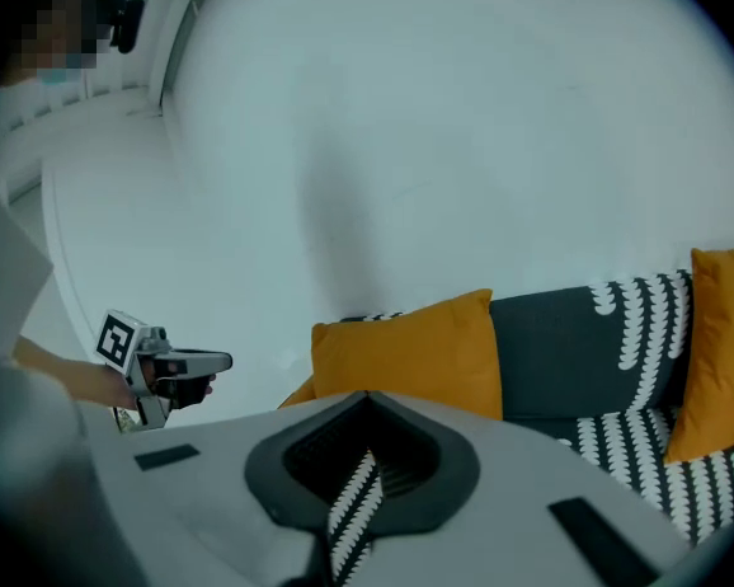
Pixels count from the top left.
Pick the farther one: the point at x=443, y=224 or the point at x=367, y=197. -> My answer is the point at x=367, y=197.
Which one is farther, camera-wise: the point at x=460, y=350 or the point at x=506, y=411? -> The point at x=506, y=411 is further.
Estimate depth: the point at x=206, y=369. Measure in centimeters. -> Looks like 20.4 cm.
How far back from the lens is the point at x=210, y=269 in centimeters? -> It's roughly 104.4 cm from the lens.
Let me know the depth of the point at x=371, y=211. Measure in centimeters. -> It's about 45.5 cm away.
